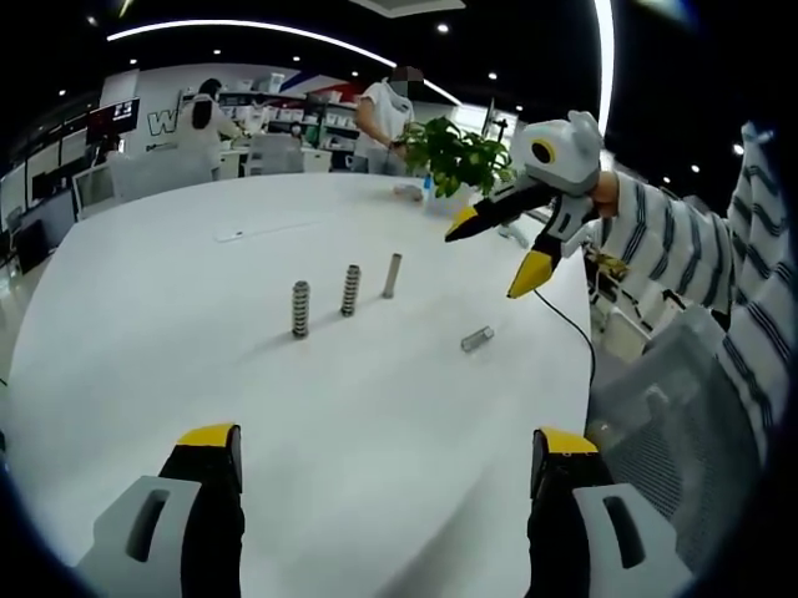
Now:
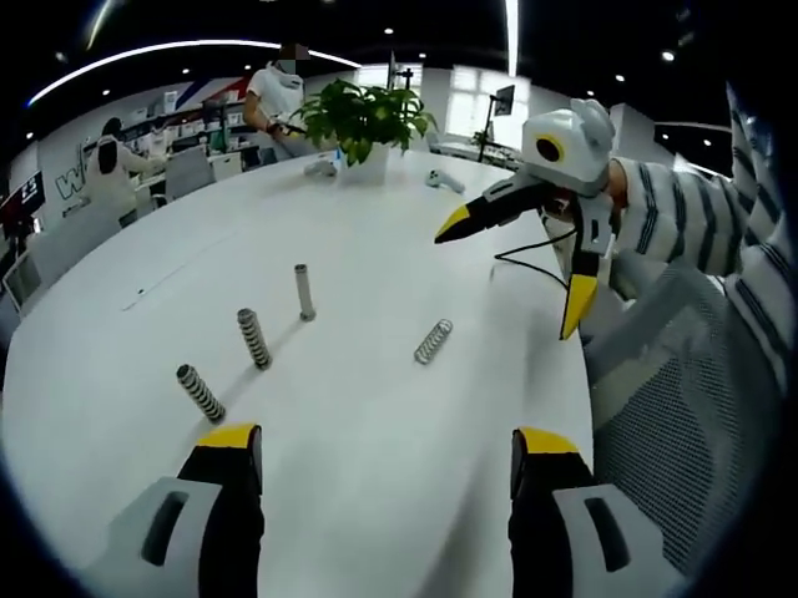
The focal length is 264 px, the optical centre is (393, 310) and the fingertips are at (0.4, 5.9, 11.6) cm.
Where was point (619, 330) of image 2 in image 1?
[623, 378]
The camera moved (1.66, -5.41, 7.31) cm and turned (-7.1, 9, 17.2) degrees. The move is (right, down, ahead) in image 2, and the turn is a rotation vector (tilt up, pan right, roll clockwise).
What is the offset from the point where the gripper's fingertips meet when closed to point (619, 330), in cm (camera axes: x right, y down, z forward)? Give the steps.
Same point in image 1: (623, 378)
Lens distortion: too large to triangulate
Depth ~ 21.1 cm
Right of the camera ~ 25.0 cm
Down from the camera ~ 2.2 cm
Offset = (right, down, depth) - fingertips = (25.0, 2.2, 21.1) - (0.4, 5.9, 11.6) = (24.6, -3.7, 9.5) cm
Between the fingers? no
